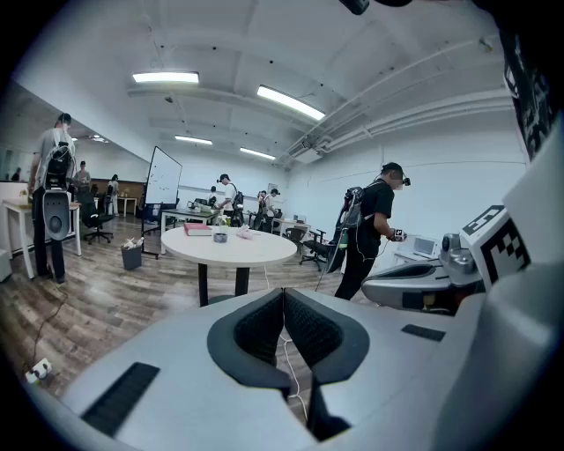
In camera coordinates, the spot at (x=269, y=218) has a depth of 13.6 feet.
The straight-line distance between the spot at (x=269, y=218) and the spot at (x=159, y=216) is 9.8 feet.
The distance between the lens and the spot at (x=213, y=147) is 14.9 feet.
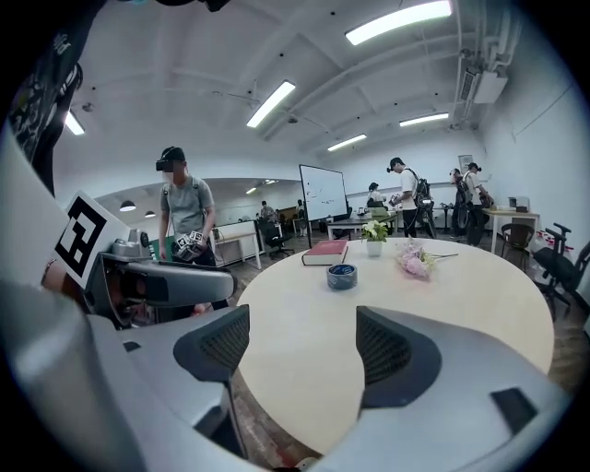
In camera coordinates, the spot at (x=383, y=131) has a depth of 11.3 feet.
The straight-line distance between the spot at (x=327, y=125) and the spot at (x=295, y=191) is 8.9 feet.
The distance between the lens and the spot at (x=312, y=150) is 15.3 feet.
